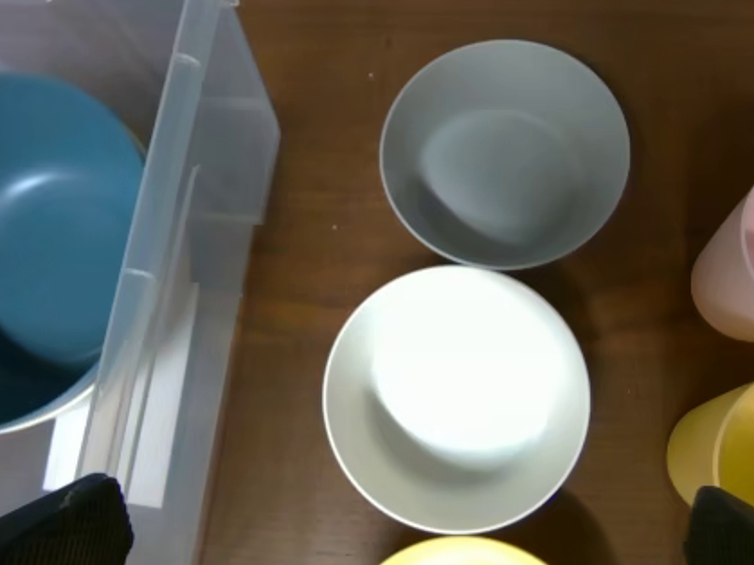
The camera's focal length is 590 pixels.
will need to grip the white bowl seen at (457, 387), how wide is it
11.9 cm
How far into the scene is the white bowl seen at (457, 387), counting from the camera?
30.4 cm
